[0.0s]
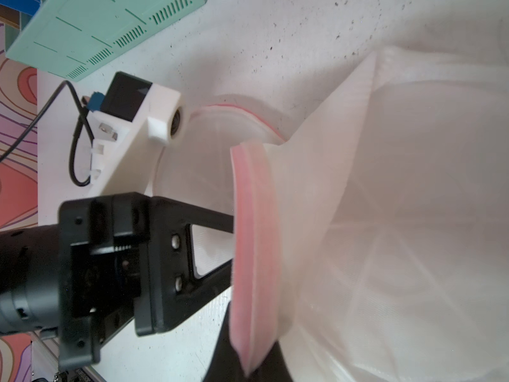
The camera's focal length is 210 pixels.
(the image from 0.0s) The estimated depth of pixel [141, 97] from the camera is 14.1 cm.
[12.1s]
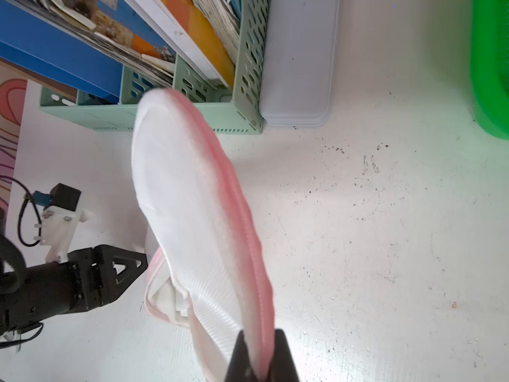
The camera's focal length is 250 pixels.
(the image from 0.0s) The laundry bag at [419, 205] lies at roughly 12.5 cm from the camera.
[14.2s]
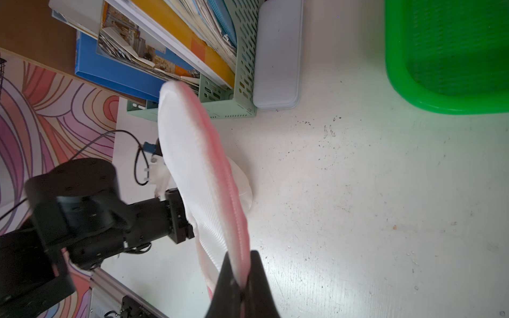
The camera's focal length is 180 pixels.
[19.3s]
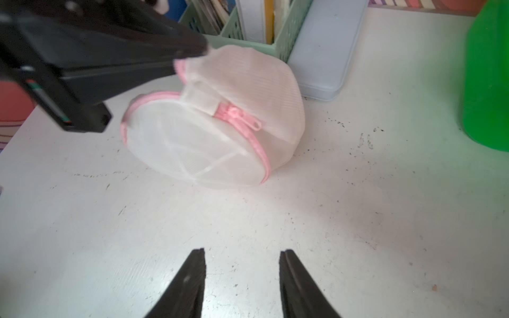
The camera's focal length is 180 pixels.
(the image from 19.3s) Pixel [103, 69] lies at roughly 10.7 cm from the camera.
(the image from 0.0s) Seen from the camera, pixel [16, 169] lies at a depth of 51.0 cm.
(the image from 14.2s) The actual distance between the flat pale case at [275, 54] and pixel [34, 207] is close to 38.4 cm.
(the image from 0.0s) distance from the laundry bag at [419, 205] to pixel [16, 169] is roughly 78.0 cm
